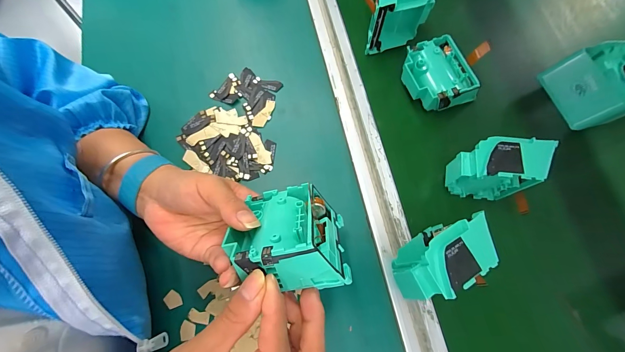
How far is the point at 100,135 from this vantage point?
0.919 feet

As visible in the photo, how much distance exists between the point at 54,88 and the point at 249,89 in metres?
0.181

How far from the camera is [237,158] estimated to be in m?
0.331

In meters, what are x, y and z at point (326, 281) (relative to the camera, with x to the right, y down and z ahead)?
(0.009, 0.067, 0.191)

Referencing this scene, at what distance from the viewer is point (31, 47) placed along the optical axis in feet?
0.921

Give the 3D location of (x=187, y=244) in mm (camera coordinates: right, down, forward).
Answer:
(-101, 56, 240)

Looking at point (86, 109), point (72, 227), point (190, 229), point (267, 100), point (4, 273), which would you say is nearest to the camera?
point (4, 273)

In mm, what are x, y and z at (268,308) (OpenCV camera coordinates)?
(-25, 75, 168)

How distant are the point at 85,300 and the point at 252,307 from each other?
9.8 cm

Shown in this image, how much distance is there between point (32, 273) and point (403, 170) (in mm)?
319

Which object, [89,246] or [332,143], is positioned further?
[332,143]

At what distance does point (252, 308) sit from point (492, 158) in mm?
230

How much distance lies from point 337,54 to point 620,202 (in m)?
0.363

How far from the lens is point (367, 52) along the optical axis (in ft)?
1.246

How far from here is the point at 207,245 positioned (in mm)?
234

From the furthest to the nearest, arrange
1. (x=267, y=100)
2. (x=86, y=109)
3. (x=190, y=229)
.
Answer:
(x=267, y=100)
(x=86, y=109)
(x=190, y=229)

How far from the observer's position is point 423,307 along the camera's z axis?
0.287 metres

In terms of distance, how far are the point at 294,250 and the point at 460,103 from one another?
28.5 centimetres

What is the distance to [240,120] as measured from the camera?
1.133ft

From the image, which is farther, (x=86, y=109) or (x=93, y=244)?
(x=86, y=109)

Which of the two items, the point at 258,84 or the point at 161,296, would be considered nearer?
the point at 161,296

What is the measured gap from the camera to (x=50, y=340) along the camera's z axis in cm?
18.5

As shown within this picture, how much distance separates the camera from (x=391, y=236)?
12.07 inches
